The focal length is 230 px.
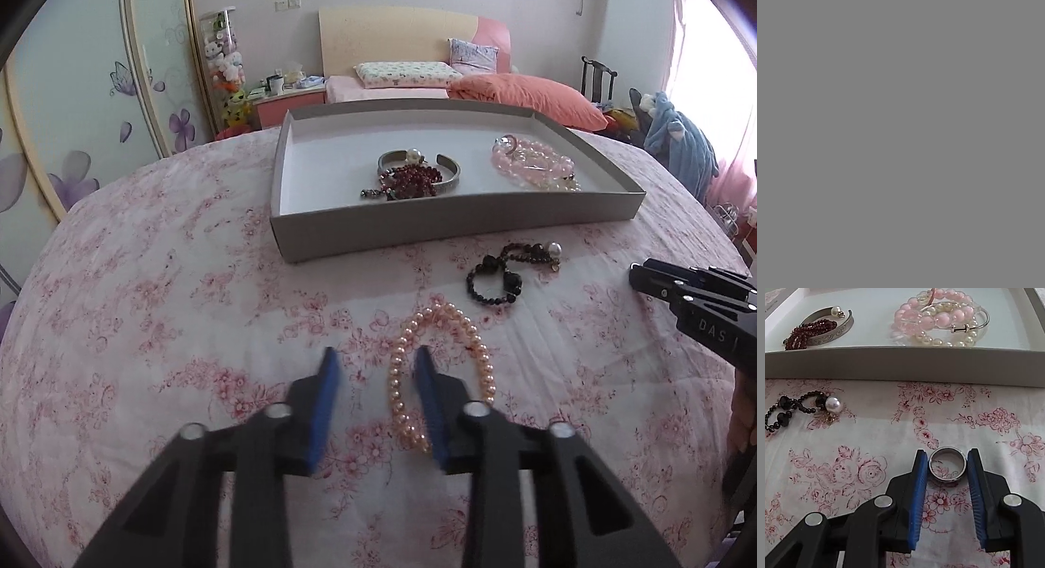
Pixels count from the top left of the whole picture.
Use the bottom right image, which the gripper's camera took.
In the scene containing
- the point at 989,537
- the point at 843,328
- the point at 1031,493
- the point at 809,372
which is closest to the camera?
the point at 989,537

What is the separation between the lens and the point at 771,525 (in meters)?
0.121

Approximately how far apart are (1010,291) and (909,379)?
7.44 inches

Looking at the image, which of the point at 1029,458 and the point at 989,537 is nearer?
the point at 989,537

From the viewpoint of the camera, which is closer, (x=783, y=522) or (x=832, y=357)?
(x=783, y=522)

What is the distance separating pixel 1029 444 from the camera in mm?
124

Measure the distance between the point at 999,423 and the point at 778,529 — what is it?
0.156 m

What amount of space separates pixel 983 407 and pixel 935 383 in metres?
0.038

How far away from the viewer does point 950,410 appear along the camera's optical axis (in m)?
0.147

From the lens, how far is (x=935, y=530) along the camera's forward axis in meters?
0.109

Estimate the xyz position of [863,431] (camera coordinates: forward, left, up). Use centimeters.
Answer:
(14.9, 2.7, -0.2)

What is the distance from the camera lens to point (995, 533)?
66mm

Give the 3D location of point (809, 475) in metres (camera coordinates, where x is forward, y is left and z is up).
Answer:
(0.138, 0.062, -0.031)

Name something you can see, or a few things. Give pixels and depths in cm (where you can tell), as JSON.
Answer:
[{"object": "silver ring", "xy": [947, 468]}, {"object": "tray", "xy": [888, 375], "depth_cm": 16.1}]

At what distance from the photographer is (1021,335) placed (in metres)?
0.176

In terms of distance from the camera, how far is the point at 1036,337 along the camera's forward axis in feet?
0.537

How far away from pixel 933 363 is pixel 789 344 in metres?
0.156

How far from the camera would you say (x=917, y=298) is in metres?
0.210
